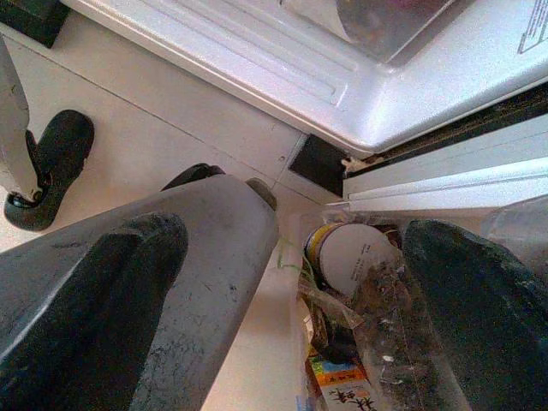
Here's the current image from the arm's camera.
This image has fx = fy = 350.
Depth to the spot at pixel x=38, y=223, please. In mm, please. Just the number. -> 537
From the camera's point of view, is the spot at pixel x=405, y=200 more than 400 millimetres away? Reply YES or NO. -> NO.
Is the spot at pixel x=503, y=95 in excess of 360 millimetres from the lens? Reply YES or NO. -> NO.
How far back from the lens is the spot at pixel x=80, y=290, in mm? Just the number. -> 61
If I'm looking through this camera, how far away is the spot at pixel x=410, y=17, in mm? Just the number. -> 377
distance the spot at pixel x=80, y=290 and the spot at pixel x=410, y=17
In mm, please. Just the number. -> 424
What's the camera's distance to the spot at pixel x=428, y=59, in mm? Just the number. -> 365
